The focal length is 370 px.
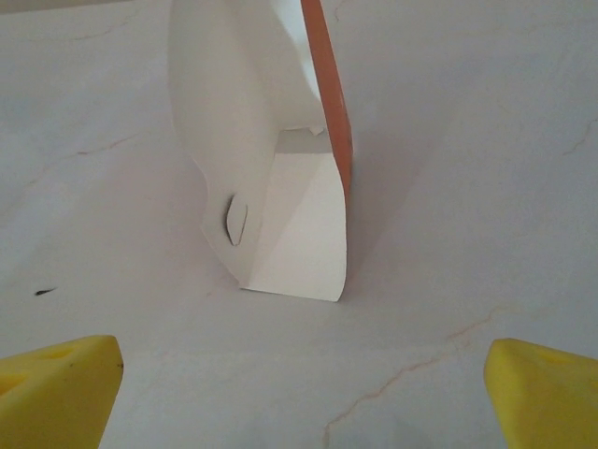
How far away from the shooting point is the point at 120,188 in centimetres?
25.3

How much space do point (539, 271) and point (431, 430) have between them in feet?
0.332

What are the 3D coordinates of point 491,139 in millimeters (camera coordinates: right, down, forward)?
(131, -57, 246)

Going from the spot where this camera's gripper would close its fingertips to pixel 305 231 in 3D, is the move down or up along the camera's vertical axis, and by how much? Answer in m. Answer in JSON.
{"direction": "up", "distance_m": 0.029}

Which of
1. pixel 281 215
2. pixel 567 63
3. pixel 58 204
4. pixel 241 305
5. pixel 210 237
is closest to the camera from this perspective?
pixel 210 237

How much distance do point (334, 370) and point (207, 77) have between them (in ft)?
0.500

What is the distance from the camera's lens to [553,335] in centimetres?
17.5

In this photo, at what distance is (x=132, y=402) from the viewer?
0.583 ft

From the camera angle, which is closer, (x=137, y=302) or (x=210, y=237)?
(x=210, y=237)

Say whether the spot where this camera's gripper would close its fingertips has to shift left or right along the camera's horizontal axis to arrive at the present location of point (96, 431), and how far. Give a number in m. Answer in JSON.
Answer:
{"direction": "left", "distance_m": 0.048}

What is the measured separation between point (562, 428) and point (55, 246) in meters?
0.263

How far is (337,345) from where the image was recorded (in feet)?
0.600

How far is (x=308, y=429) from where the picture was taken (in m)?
0.164

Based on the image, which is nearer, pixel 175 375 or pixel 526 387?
pixel 526 387

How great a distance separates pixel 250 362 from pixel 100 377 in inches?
4.13

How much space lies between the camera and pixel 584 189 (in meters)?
0.217

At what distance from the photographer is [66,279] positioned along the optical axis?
219 millimetres

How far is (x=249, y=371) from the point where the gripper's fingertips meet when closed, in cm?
9.8

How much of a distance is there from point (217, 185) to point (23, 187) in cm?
17.7

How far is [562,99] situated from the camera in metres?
0.260

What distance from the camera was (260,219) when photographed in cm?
22.5

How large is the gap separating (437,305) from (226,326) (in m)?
0.111

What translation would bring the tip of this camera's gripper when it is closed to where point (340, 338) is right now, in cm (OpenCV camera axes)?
(2.0, 2.3, 9.1)

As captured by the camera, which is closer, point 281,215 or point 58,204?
point 281,215

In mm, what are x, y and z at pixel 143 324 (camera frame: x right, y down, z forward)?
(-84, 54, 199)

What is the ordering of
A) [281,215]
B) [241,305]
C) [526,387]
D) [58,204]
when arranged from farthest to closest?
[58,204] → [281,215] → [241,305] → [526,387]

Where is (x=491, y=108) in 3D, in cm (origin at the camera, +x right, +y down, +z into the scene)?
(13.9, -8.4, 26.2)
